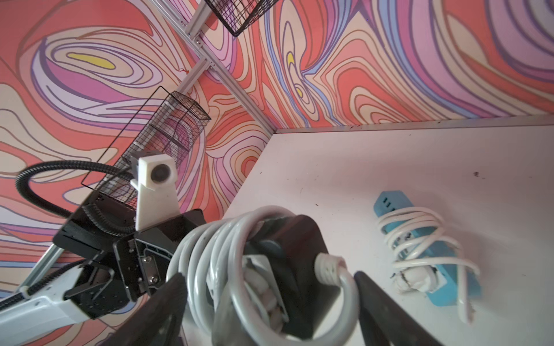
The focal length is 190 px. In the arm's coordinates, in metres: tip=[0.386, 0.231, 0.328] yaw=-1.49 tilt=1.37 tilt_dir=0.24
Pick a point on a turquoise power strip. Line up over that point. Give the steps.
Turquoise power strip: at (393, 199)
Spot straight below the gripper: (272, 285)
Offset right in the image ≈ 0.080 m
Offset up in the image ≈ 0.180 m
Image right, in the arm's axes = (cos(yaw), sin(yaw)) = (cos(-1.49), sin(-1.49)) = (0.081, -0.997)
Image up, in the arm's axes = (-sin(yaw), cos(yaw)) = (0.997, 0.081)
Move = offset right × image right + offset up × image up = 0.080 × (0.081, -0.997) + 0.180 × (0.997, 0.081) = (0.186, -0.065) m
Target = tip + move = (0.386, 0.231) + (0.186, -0.065) = (0.572, 0.166) m
Length of the move = √(0.186² + (-0.065)²) = 0.197 m
Lined up before the move (within 0.02 m)? 0.197 ≥ 0.02, so no
